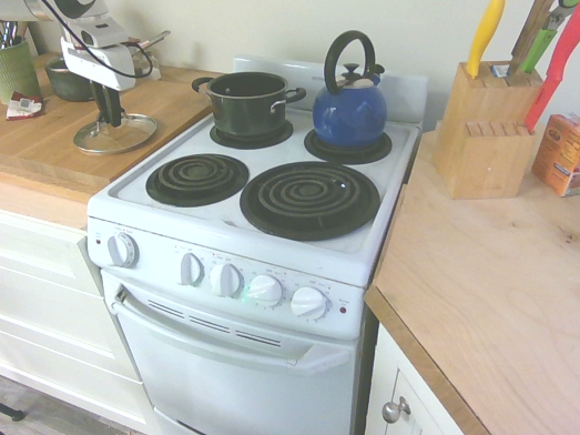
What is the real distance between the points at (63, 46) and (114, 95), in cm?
14.4
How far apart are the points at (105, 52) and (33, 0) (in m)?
0.128
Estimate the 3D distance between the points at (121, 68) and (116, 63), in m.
0.011
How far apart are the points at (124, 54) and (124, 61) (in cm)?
1.2
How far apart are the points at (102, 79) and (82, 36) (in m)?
0.083
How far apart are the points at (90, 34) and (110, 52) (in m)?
0.040
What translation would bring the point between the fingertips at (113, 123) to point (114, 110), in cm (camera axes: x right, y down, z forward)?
1.9, -2.1, -3.6
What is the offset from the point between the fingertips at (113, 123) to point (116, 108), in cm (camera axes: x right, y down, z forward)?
2.2, -2.6, -3.5
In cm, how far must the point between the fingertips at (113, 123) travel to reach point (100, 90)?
7.1
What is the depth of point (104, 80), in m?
0.806
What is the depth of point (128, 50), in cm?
78.0
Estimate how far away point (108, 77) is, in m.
0.793
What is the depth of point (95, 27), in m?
0.759
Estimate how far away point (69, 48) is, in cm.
85.1
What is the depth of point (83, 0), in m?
0.687
